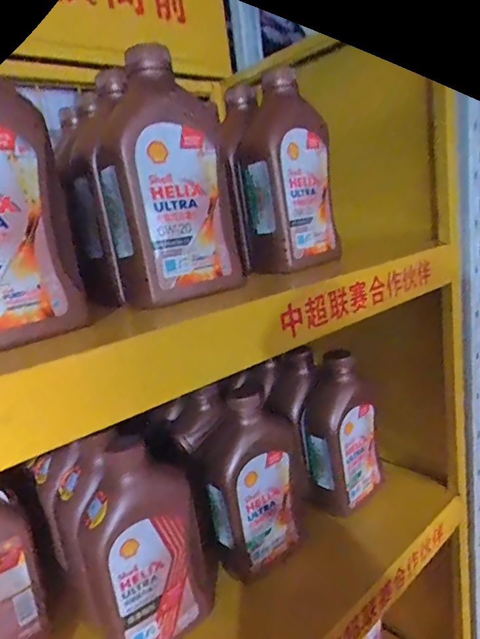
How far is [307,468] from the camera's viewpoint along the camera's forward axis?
0.633 m

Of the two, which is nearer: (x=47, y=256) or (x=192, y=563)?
(x=47, y=256)

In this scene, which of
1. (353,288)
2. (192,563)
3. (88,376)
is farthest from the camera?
(192,563)

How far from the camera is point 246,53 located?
0.819 meters

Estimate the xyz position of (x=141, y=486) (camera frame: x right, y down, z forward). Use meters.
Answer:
(-0.094, 0.161, 0.444)

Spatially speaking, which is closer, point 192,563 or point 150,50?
point 150,50

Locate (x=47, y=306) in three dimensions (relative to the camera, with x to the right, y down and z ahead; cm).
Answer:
(-13.8, -0.9, 33.0)

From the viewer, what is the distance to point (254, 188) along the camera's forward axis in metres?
0.511

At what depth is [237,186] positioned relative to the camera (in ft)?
1.751

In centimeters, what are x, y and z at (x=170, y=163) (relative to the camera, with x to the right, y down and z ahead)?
(-5.9, -13.4, 39.5)

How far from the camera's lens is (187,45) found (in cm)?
81.8

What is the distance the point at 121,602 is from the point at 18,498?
15.9 centimetres

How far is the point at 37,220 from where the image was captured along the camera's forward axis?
1.067 ft

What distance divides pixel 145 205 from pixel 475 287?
0.480 meters

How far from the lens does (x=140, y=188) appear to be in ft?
1.252

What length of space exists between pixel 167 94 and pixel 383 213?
0.326 meters

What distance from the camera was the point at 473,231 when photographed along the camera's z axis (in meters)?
0.594

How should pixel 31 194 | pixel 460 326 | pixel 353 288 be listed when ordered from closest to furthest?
1. pixel 31 194
2. pixel 353 288
3. pixel 460 326

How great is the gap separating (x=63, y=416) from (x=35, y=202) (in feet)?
0.508

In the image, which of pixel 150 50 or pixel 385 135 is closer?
pixel 150 50

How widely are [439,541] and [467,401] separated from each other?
0.210 m

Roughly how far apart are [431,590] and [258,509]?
472 millimetres

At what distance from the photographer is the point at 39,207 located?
326 mm
